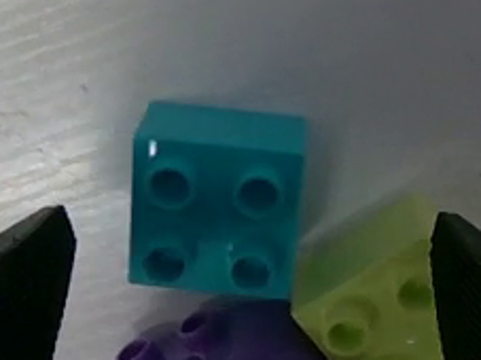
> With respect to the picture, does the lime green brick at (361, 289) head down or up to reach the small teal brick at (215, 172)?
up
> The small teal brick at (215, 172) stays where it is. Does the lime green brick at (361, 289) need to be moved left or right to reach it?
left
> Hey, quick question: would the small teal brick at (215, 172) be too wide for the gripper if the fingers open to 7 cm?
no
